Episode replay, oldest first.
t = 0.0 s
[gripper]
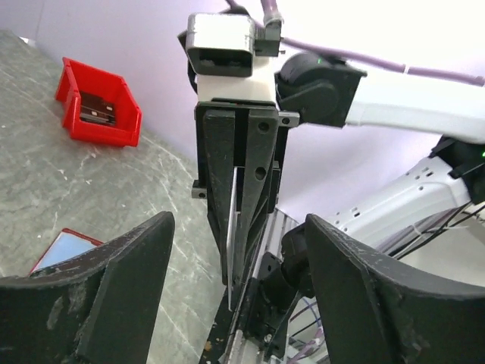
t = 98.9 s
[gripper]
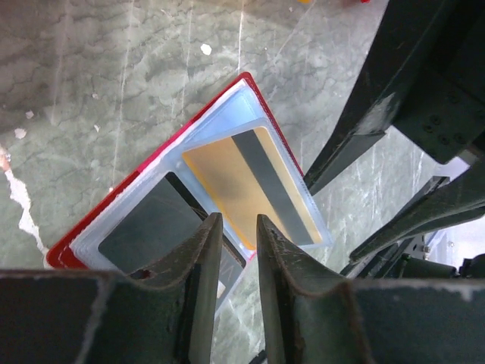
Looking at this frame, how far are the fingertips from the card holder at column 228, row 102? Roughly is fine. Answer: About 8 cm.
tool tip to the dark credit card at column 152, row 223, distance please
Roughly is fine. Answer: About 5 cm.
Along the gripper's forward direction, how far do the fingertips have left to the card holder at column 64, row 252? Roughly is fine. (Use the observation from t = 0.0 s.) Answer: About 8 cm.
